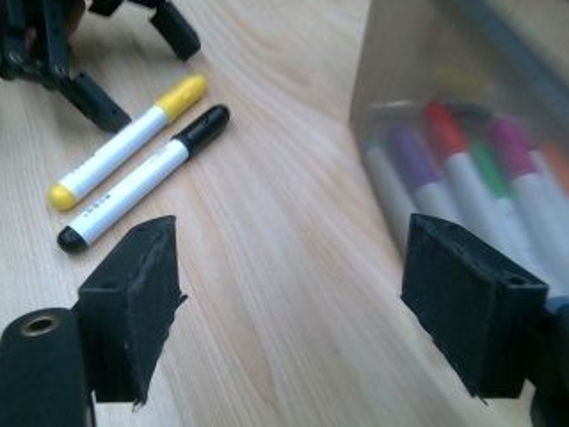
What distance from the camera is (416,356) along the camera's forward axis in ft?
0.62

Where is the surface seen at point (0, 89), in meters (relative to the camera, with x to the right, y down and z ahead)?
(-0.205, -0.090, 0.264)

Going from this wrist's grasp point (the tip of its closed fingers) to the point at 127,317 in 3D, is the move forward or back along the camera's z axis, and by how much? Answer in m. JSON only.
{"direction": "back", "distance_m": 0.047}

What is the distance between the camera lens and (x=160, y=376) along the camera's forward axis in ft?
0.56

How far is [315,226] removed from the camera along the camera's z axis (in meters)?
0.23

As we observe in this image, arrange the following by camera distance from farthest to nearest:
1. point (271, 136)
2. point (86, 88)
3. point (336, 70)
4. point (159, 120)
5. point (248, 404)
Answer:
1. point (336, 70)
2. point (271, 136)
3. point (159, 120)
4. point (86, 88)
5. point (248, 404)

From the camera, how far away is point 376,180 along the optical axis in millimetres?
244

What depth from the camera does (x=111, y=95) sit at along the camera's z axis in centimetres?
27.4

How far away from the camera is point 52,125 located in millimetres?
250

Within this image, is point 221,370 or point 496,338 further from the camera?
point 221,370

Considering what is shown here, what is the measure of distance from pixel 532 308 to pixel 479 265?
0.01 metres

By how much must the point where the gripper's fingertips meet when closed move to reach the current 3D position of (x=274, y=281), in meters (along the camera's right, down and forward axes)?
(-0.007, 0.027, 0.091)

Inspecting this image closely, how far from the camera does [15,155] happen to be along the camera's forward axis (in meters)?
0.23

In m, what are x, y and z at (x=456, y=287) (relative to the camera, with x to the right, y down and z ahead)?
(0.035, 0.015, 0.082)

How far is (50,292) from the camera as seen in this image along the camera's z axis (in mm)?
184

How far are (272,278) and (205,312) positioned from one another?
0.04 meters

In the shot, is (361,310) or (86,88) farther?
(86,88)

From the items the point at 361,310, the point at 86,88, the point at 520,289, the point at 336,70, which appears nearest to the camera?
the point at 520,289

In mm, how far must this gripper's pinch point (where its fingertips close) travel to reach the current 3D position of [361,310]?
104

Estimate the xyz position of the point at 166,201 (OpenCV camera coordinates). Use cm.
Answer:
(-7.0, -0.7, 22.5)

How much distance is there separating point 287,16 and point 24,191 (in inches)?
10.77

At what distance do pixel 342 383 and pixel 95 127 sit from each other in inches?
8.63

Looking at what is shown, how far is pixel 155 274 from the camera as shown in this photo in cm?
8.0

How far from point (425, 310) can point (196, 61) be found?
0.28m

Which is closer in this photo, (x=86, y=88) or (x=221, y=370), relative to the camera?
(x=221, y=370)

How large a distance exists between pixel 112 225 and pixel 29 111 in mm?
121

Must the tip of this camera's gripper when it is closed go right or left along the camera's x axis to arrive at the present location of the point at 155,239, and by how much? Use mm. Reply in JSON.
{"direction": "left", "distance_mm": 30}
